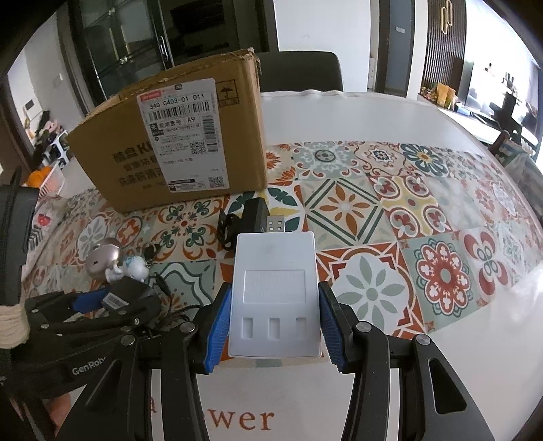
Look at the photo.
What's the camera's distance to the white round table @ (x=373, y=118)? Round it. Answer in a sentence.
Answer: The distance from the camera to the white round table @ (x=373, y=118) is 0.35 m.
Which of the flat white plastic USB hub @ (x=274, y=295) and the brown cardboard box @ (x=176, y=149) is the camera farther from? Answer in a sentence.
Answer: Of the flat white plastic USB hub @ (x=274, y=295) and the brown cardboard box @ (x=176, y=149), the more remote from the camera is the brown cardboard box.
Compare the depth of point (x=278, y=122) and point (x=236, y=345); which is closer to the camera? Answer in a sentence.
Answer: Checking point (x=278, y=122) against point (x=236, y=345), the one with less depth is point (x=236, y=345).
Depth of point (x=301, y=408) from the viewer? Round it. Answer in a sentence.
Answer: The camera depth at point (x=301, y=408) is 0.11 m.
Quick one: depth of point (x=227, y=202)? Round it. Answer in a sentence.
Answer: As far as I can tell, point (x=227, y=202) is 0.24 m from the camera.
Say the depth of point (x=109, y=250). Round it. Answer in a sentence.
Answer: The camera is separated from point (x=109, y=250) by 0.18 m.
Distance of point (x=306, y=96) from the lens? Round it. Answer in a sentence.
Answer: Point (x=306, y=96) sits 0.44 m from the camera.
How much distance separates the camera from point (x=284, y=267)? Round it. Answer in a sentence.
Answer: Point (x=284, y=267) lies at roughly 0.11 m from the camera.
